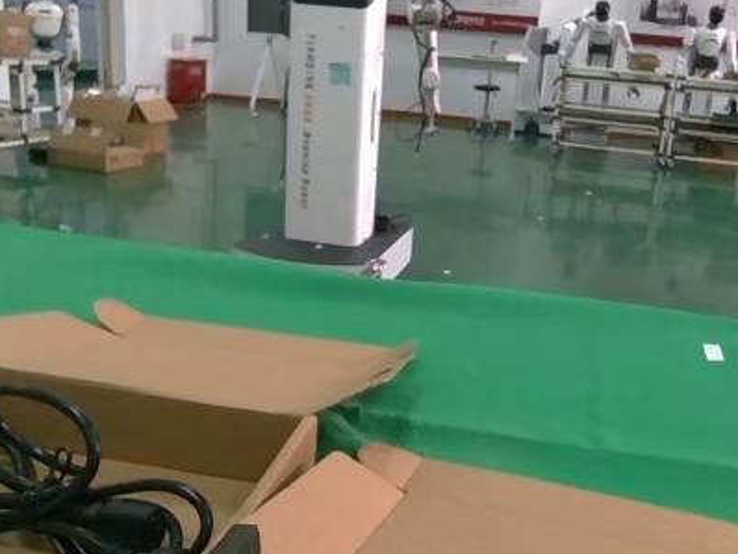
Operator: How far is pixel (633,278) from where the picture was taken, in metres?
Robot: Roughly 3.273 m
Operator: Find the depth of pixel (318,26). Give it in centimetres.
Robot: Roughly 242.9 cm
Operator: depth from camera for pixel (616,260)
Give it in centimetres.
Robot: Roughly 351.8 cm
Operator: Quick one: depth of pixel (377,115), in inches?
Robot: Roughly 103.7 in
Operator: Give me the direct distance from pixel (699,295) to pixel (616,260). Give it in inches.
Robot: Roughly 20.2 in
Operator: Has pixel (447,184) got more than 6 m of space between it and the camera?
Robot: No
